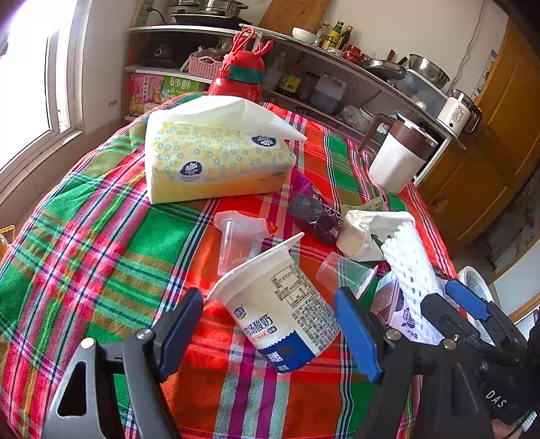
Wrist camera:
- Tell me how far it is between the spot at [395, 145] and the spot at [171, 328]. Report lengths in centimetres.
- The distance is about 37.7 centimetres.
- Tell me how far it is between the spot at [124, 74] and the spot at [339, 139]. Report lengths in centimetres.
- The distance is about 123.3 centimetres.
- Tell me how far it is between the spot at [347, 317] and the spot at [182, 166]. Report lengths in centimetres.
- The distance is about 14.5 centimetres.
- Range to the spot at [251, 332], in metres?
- Estimated at 0.100 metres.
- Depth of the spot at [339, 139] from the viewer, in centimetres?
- Depth: 41.5 centimetres.
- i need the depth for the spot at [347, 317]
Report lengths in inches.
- About 3.6 inches from the camera.
